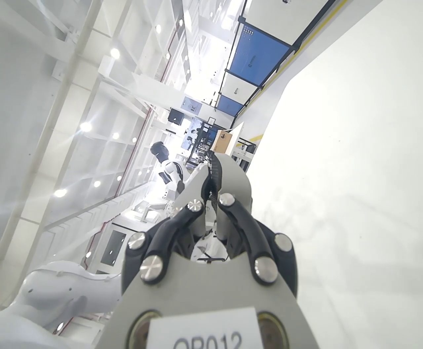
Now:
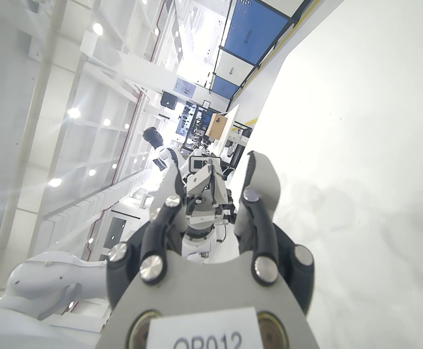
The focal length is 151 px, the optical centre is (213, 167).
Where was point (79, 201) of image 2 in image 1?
[82, 212]
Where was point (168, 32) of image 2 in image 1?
[178, 56]
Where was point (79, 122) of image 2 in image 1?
[90, 135]
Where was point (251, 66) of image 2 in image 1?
[255, 87]
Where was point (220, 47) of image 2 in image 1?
[225, 70]
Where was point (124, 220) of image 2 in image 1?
[124, 234]
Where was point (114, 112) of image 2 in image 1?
[123, 127]
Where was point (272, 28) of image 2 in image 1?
[274, 54]
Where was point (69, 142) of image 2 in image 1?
[78, 154]
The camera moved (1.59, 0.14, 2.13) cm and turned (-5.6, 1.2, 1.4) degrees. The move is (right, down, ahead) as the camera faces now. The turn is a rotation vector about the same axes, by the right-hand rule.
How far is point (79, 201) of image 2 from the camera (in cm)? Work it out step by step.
In image 1: (82, 212)
Lens distortion: too large to triangulate
Estimated depth ≈ 405.3 cm
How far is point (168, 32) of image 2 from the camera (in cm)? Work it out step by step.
In image 1: (178, 56)
Lens distortion: small
Without the rotation = (178, 56) rotated by (5.6, -1.2, -1.4) degrees = (168, 32)
Disparity in x = 168 - 168 = 0 px, too small to triangulate
Estimated depth ≈ 464.2 cm
